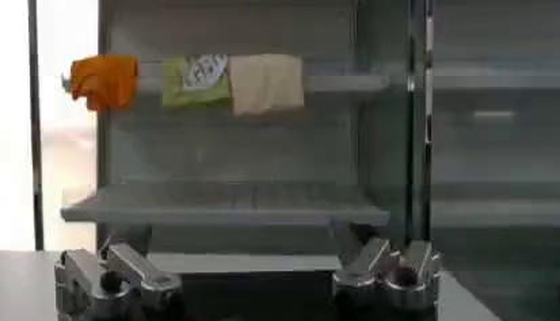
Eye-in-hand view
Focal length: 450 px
Q1. Identify the one closer to the camera: the spot at pixel (133, 14) or the spot at pixel (115, 104).
A1. The spot at pixel (115, 104)

Q2. what is distance between the spot at pixel (133, 14) and the spot at pixel (342, 88)
A2. 82cm

Q3. From where this photo was taken, how far away is the spot at pixel (194, 60)?
A3. 119cm

